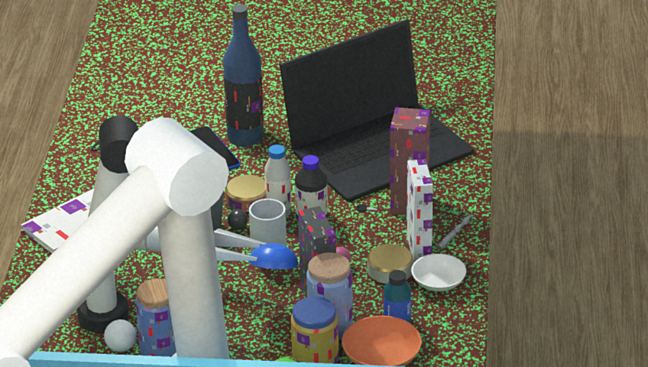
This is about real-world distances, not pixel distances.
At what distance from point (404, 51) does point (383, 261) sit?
58.1 centimetres

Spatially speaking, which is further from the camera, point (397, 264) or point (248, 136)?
point (248, 136)

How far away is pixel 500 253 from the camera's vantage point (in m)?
4.872

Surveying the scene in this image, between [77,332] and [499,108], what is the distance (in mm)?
1991

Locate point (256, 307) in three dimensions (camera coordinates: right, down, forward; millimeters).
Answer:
(-123, 226, 3712)

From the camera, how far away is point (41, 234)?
388.0cm

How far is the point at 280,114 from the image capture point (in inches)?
166.31

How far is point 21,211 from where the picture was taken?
5.041 metres

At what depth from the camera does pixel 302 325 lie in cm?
350.6

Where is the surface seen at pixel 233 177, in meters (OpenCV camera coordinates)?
(-0.179, -0.013, 4.046)

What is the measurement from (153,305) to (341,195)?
1.969ft

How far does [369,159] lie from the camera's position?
4.065 m

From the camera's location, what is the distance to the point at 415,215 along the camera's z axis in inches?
147.54

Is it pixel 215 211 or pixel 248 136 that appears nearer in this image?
pixel 215 211

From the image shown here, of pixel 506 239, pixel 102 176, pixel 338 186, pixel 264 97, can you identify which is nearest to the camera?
pixel 102 176

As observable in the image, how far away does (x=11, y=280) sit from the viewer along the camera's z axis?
378.9cm

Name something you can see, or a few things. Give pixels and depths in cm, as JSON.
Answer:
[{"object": "ball", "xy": [238, 219], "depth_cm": 387.7}, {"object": "bottle", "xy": [243, 84], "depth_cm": 404.5}]

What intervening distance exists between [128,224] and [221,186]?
0.155m
